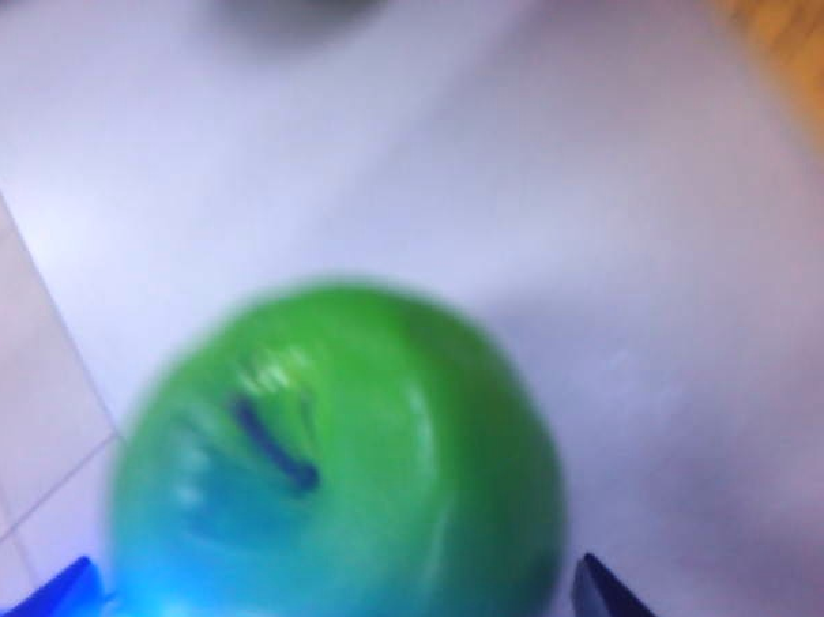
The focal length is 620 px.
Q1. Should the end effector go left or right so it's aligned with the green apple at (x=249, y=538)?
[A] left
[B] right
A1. [A]

